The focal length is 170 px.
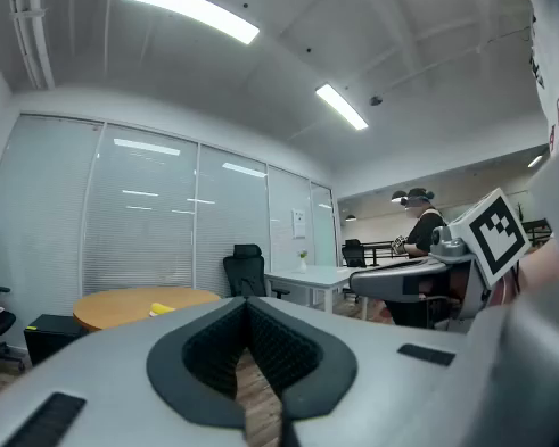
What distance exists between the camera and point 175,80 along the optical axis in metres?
1.635

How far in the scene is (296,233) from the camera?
2864mm

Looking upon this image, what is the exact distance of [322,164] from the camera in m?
3.941

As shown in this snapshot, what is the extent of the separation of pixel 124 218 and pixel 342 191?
4.116 m

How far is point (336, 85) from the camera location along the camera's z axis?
2.438 metres

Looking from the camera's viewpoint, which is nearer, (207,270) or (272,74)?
(207,270)

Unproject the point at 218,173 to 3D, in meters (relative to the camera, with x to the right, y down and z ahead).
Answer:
(-0.741, -0.619, 1.954)

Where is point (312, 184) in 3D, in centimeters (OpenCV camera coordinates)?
(68.2, -78.1, 348.2)

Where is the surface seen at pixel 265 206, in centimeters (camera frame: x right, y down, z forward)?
(-19.2, -24.5, 244.9)

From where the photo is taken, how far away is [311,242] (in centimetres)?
313.8

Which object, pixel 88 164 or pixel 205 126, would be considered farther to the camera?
pixel 205 126

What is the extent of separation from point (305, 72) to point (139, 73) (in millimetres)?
2386

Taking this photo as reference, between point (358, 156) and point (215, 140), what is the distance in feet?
10.753

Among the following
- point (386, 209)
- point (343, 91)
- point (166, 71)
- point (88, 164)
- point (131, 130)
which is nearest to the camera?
point (88, 164)

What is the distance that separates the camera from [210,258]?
68.82 inches

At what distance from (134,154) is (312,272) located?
2515mm

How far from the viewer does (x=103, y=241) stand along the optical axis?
1021 mm

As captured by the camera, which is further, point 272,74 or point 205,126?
point 272,74

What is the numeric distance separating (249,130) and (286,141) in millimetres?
856

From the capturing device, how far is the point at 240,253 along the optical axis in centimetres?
184.8

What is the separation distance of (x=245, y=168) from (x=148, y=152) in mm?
1258

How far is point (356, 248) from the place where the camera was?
11.526ft

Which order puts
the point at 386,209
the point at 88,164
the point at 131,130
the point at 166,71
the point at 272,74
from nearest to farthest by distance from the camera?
the point at 88,164 → the point at 131,130 → the point at 166,71 → the point at 272,74 → the point at 386,209
